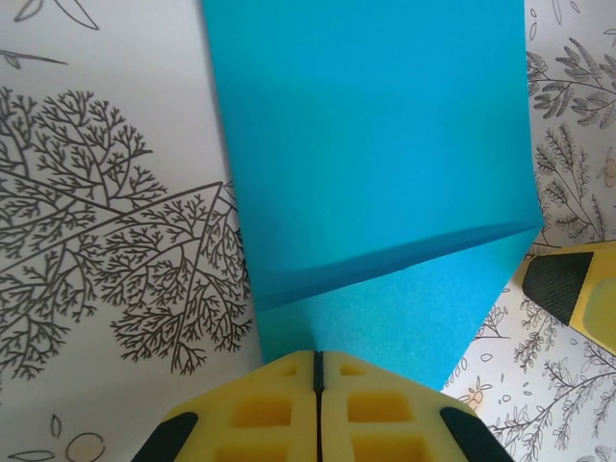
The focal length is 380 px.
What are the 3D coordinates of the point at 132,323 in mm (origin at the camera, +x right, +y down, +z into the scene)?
(-42, 21, 87)

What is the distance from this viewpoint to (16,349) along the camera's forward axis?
7.7cm

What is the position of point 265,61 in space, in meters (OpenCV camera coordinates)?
(-0.012, -0.044, 0.097)

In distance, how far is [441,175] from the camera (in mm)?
126

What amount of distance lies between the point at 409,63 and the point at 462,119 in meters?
0.03

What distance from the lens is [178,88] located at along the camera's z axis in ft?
0.29

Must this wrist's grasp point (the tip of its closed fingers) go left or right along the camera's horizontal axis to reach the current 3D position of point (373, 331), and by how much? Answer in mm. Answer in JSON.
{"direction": "right", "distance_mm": 18}

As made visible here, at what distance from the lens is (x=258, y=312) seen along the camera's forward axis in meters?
0.10

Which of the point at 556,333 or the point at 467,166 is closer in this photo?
the point at 467,166

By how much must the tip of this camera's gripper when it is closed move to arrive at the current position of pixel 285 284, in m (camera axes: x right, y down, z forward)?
(-0.009, -0.020, 0.009)

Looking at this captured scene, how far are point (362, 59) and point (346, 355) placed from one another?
0.272ft

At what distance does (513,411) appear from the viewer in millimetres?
155

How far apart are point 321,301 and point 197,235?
4.0cm

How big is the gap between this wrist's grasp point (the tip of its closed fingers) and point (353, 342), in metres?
0.02

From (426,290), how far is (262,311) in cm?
5.8

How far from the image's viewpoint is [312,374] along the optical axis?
0.251 feet

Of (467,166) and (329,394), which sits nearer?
(329,394)

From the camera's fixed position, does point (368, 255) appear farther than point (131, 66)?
Yes

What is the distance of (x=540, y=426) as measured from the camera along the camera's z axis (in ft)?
0.54

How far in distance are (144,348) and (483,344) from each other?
0.12 m

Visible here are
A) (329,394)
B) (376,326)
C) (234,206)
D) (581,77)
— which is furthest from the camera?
(581,77)

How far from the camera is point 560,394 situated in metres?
0.17

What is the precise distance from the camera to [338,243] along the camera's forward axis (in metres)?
0.11

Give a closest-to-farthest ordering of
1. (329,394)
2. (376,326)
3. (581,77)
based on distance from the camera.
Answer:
(329,394)
(376,326)
(581,77)

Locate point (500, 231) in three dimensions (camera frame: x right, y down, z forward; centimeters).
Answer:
(7.2, 0.0, 14.2)

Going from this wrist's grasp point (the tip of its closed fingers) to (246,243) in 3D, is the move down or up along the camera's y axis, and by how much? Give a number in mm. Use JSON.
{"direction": "up", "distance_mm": 31}

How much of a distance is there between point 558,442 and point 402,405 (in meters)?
0.16
